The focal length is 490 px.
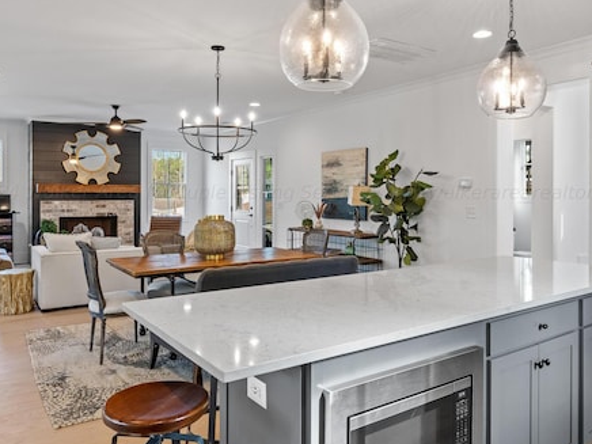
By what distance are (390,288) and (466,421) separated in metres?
0.64

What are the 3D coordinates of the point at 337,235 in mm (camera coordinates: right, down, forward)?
(564, 174, 6630)

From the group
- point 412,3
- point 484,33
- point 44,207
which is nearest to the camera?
point 412,3

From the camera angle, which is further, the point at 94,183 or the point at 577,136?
the point at 94,183

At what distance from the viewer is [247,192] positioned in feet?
31.9

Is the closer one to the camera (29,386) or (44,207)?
(29,386)

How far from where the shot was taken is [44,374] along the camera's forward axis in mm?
3628

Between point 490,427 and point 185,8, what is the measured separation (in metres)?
3.18

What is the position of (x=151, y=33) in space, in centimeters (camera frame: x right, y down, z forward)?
(-120, -157, 399)

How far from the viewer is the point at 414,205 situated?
563 centimetres

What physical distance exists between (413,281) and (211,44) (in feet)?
9.66

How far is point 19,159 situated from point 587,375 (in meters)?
9.47

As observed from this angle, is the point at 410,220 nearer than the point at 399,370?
No

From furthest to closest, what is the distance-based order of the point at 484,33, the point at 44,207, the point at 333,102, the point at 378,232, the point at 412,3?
the point at 44,207 → the point at 333,102 → the point at 378,232 → the point at 484,33 → the point at 412,3

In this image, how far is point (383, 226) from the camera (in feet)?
18.9

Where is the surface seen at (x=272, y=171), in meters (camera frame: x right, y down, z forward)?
(-0.43, -0.92, 8.86)

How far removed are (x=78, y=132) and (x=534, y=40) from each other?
778cm

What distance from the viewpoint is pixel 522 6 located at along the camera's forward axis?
3.37 m

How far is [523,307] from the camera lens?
1955 mm

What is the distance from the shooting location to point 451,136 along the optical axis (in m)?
5.44

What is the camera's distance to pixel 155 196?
10.6 meters

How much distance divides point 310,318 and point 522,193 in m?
6.79

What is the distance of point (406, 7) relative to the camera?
342 centimetres
